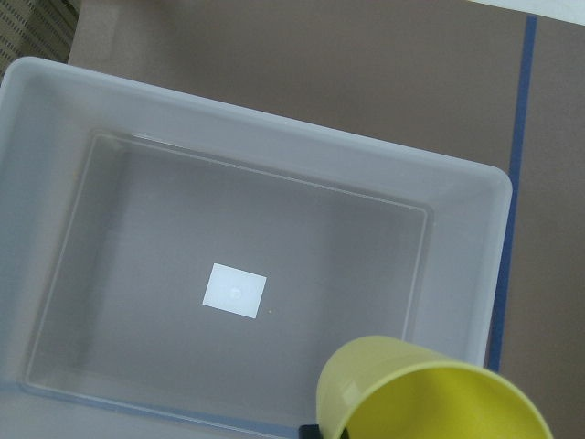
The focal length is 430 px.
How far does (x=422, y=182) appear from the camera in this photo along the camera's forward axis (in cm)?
32.1

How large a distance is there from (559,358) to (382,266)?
0.171 metres

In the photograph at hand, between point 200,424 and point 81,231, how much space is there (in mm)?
183

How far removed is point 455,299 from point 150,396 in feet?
0.809

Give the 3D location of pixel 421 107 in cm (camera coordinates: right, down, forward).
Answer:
(11.5, -10.2, 37.9)

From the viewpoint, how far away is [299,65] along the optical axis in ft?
1.235

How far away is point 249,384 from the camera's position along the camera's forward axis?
0.345 metres

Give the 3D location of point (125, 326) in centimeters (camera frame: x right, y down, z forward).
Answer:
(-13.5, 8.5, 34.4)

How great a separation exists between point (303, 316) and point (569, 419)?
24.1cm

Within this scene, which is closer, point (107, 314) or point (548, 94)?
point (107, 314)

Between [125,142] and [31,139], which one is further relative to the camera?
[125,142]

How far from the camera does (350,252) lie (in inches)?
14.19

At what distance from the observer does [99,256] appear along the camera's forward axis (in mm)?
348

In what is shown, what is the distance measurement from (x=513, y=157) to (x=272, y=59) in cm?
23.1

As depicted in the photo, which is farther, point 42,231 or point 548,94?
point 548,94

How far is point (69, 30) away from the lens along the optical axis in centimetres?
113.6

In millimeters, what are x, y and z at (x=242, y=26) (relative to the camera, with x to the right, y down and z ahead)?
(-45, -174, 378)

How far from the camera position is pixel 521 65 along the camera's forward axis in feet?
1.276

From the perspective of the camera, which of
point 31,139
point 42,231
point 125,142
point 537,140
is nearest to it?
point 31,139

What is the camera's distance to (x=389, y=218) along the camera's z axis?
365mm

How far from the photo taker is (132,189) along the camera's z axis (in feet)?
1.165

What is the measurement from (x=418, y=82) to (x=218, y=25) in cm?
18.5

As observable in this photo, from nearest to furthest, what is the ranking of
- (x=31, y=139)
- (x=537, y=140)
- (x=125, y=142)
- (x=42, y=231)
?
(x=31, y=139) < (x=42, y=231) < (x=125, y=142) < (x=537, y=140)
